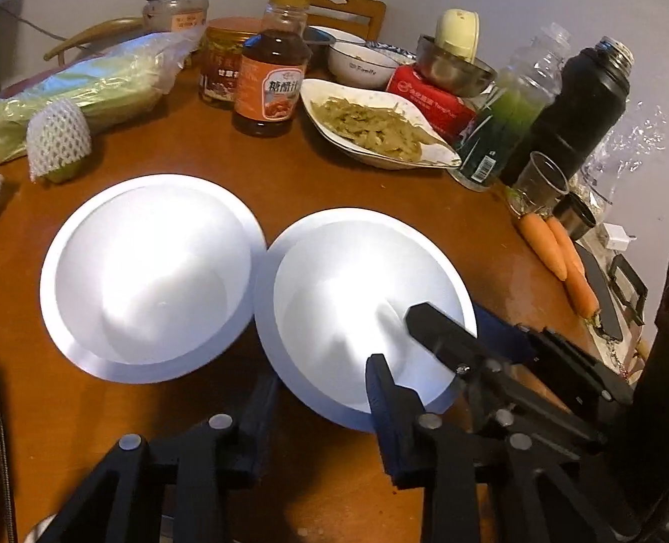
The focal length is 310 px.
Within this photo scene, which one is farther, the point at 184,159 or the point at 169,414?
the point at 184,159

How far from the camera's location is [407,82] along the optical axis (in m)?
0.344

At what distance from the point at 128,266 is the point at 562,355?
23.3 cm

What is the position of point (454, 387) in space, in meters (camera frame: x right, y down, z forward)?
(0.054, 0.052, 0.123)

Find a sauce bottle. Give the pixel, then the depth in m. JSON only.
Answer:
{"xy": [270, 79], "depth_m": 0.217}

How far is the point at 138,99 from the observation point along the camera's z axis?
0.197 m

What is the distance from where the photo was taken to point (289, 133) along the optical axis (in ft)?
0.939

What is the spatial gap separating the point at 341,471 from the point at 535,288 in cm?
26.2

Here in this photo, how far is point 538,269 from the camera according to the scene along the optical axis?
29.4 centimetres

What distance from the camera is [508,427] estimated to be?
2.86 inches

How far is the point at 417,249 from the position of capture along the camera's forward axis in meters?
0.162

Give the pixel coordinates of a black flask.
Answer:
(580, 105)

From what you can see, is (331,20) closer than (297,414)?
No

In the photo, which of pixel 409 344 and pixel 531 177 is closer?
pixel 409 344

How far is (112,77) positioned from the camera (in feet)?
0.553

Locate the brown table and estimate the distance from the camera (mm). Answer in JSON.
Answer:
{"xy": [210, 154], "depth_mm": 237}

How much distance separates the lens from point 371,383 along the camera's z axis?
0.105 m

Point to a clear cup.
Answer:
(539, 185)

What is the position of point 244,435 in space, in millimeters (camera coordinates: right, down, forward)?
(-24, 44, 72)

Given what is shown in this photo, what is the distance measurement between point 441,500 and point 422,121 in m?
0.384

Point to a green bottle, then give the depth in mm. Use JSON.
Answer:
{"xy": [499, 129], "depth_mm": 266}

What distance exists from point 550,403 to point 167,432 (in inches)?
6.67
